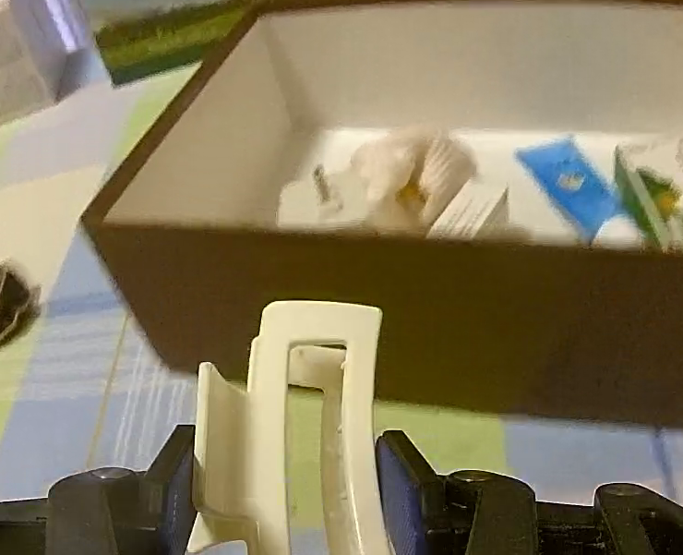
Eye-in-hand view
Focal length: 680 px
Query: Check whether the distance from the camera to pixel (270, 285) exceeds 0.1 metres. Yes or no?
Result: Yes
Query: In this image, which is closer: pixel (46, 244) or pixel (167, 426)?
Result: Pixel (167, 426) is in front.
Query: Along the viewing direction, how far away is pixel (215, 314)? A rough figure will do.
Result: Roughly 0.34 metres from the viewpoint.
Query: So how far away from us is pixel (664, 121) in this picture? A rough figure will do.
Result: Estimated at 0.45 metres.
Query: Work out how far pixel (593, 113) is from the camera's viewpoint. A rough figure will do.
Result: 0.46 metres or so.
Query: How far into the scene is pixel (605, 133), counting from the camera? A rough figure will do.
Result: Its depth is about 0.47 metres.
